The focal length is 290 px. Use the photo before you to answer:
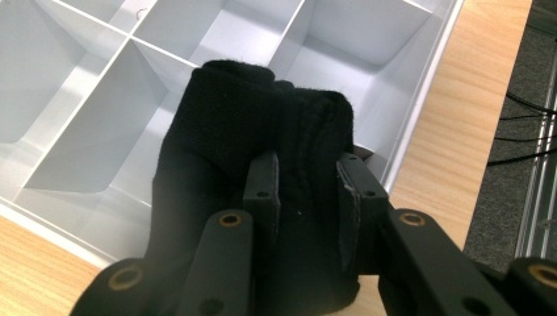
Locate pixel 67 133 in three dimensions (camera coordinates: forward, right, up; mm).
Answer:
(119, -89, 10)

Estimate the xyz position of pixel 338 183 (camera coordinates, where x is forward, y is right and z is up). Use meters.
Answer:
(0.092, 0.019, -0.008)

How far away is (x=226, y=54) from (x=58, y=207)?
12.6 centimetres

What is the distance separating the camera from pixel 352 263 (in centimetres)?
7.9

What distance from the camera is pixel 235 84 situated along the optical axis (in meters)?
0.089

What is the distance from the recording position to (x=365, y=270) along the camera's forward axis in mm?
78

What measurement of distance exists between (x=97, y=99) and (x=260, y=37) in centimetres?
10.8

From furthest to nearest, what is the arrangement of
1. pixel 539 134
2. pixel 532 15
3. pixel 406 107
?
pixel 532 15 > pixel 539 134 > pixel 406 107

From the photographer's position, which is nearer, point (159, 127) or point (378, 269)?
point (378, 269)

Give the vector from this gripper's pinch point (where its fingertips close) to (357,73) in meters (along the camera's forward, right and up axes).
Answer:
(0.074, 0.044, 0.062)

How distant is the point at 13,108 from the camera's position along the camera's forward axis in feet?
0.513

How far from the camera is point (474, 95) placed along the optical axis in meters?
0.194

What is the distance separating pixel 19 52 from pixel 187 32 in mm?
85

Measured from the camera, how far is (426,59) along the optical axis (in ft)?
0.374

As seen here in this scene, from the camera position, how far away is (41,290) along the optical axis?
6.04 inches

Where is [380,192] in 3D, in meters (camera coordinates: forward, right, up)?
(0.076, 0.027, -0.009)

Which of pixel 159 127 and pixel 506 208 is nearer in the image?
pixel 159 127

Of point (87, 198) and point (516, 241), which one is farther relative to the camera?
point (516, 241)

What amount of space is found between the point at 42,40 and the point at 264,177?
158mm

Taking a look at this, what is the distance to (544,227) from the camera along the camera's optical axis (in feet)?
2.947

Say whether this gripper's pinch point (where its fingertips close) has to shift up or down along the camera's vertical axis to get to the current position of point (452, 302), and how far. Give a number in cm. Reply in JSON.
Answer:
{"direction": "down", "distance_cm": 1.7}

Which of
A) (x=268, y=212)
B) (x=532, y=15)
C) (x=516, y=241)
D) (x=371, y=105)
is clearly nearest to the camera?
(x=268, y=212)

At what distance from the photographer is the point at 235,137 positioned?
0.091 metres

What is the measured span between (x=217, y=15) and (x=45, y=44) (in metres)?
0.100

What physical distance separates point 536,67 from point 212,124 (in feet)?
4.663

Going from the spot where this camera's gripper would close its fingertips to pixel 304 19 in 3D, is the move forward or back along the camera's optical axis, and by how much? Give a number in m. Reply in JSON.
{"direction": "forward", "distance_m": 0.044}

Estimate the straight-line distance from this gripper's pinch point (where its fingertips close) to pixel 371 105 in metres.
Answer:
0.085
